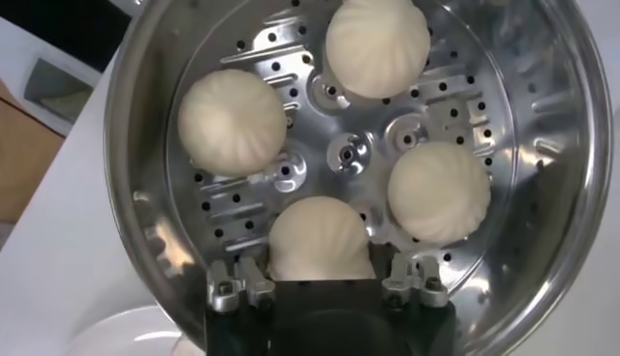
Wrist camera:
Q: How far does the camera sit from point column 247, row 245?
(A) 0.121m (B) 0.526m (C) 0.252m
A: C
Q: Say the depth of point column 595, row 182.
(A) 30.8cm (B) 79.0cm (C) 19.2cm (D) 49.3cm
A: C
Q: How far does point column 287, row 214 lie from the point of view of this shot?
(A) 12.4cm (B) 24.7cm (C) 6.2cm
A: B
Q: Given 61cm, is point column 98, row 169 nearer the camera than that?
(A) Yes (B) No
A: A
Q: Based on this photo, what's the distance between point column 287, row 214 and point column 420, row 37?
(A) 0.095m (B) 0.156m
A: B
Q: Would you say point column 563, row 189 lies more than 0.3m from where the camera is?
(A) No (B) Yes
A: A
